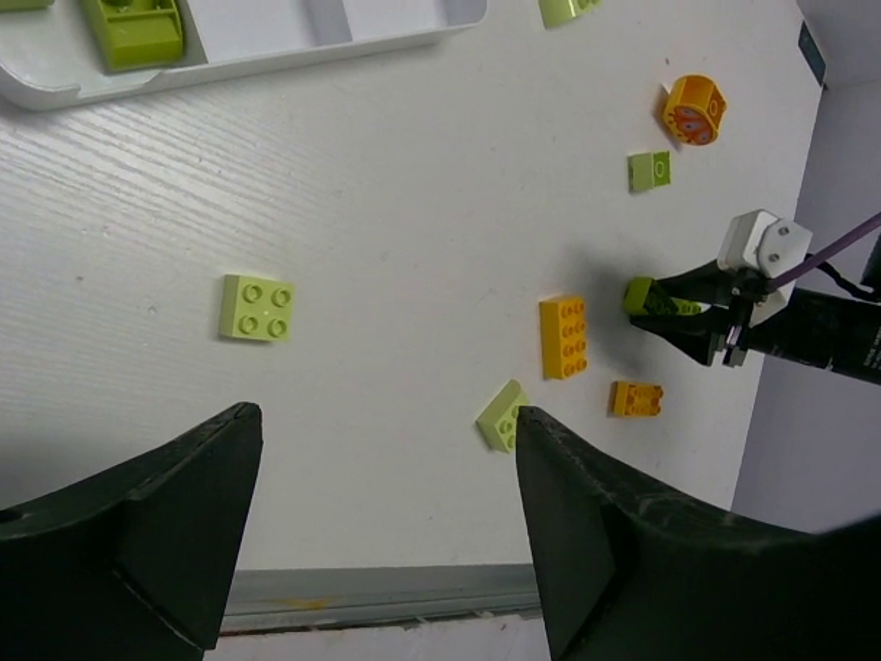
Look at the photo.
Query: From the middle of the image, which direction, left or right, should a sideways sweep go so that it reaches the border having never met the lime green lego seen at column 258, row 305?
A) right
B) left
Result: A
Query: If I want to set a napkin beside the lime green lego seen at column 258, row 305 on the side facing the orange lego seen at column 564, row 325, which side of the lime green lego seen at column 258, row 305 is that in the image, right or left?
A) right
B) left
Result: A
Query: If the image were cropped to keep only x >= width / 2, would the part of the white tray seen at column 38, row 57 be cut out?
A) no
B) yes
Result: B
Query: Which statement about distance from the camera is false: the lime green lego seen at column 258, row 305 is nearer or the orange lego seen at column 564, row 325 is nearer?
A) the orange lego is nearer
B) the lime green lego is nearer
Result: A
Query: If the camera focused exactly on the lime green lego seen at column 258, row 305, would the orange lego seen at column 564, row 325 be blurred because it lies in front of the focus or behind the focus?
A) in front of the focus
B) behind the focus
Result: B
